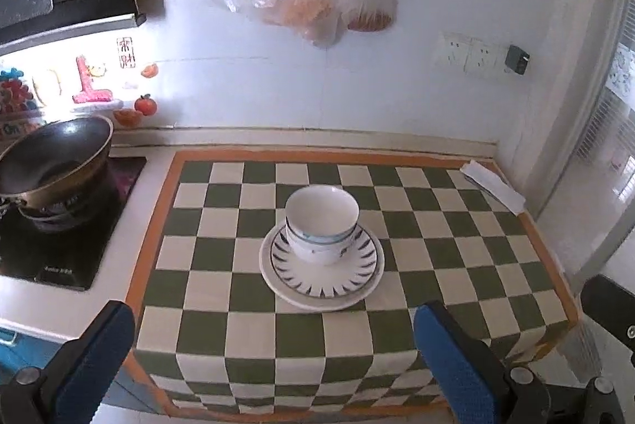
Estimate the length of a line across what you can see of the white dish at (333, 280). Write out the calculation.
Real size ≈ 20.4 cm
Edges: (259, 265), (382, 271)
Size in the image = sqrt((382 - 259)^2 + (271 - 265)^2) = 123 px
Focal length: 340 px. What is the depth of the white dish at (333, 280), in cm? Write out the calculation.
Distance from the camera = focal length * real size / size in the image = 340 * 20.4 / 123 = 56.4 cm
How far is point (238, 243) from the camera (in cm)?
63.2
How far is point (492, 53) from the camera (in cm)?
67.4
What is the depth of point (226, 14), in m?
0.661
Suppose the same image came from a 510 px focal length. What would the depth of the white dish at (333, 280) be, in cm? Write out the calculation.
Distance from the camera = focal length * real size / size in the image = 510 * 20.4 / 123 = 84.6 cm
